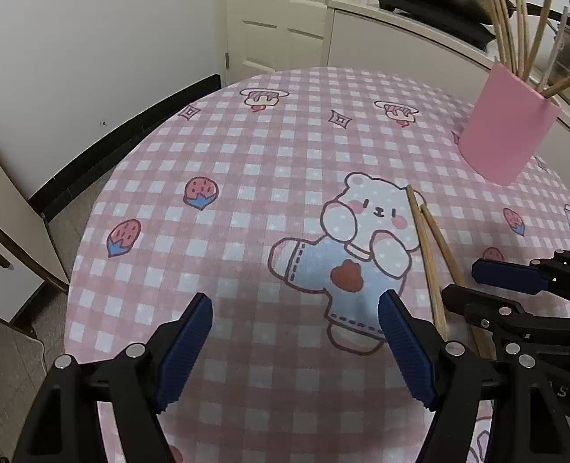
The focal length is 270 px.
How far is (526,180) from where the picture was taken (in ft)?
0.725

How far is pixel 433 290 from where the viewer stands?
15.0 centimetres

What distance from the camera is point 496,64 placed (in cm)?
15.6

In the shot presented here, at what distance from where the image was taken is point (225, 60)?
1.380 m

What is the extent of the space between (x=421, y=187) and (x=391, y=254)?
0.075m

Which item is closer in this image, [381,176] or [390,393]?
[390,393]

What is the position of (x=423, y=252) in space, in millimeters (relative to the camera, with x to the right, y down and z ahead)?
(92, 15, 166)

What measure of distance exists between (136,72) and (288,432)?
154.3 cm

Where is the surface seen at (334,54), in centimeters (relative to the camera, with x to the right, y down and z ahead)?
(10.6, -39.1, 51.0)

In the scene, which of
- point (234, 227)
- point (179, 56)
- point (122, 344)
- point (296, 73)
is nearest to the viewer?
point (122, 344)

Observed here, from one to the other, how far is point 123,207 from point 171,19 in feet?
4.691

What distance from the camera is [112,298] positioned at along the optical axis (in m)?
0.144

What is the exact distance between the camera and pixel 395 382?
0.405 ft

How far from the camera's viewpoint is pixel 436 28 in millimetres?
373

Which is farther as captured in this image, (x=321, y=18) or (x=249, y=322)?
(x=321, y=18)

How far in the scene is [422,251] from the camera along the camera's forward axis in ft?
0.551
